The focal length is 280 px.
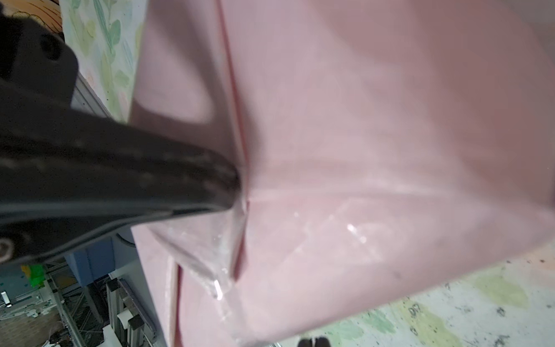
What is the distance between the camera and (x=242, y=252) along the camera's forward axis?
6.8 cm

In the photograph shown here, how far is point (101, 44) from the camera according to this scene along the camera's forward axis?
0.443m

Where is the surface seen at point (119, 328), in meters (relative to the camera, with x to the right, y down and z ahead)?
(-0.484, 0.455, 0.915)

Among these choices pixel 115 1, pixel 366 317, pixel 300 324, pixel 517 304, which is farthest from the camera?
pixel 115 1

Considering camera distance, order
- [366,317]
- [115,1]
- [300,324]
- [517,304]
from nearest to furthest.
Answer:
1. [300,324]
2. [517,304]
3. [366,317]
4. [115,1]

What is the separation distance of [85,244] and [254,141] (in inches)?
2.56

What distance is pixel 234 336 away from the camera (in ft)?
0.268

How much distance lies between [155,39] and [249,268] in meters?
0.057

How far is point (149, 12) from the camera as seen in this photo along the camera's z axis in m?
0.075

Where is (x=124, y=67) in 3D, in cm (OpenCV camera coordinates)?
(-19.9, -12.9, 41.3)

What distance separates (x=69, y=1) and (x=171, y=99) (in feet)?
1.748

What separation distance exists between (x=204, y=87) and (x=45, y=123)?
2.9 centimetres

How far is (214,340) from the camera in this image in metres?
0.092

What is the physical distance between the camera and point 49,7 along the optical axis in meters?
0.562

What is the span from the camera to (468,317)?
0.514 ft

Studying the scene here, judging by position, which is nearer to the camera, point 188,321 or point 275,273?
point 275,273

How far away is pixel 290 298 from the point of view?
6.1 cm

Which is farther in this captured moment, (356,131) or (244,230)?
(244,230)

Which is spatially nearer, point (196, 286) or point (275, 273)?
point (275, 273)

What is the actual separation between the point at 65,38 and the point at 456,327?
0.675 metres

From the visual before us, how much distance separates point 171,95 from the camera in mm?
77

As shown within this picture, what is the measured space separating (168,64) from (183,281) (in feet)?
0.218

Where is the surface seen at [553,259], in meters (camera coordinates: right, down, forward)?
(0.138, 0.040, 0.121)
